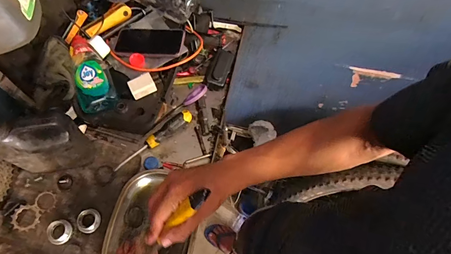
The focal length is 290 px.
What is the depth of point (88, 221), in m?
0.522
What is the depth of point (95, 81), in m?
0.561
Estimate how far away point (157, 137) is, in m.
0.595
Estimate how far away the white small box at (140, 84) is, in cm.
58.1
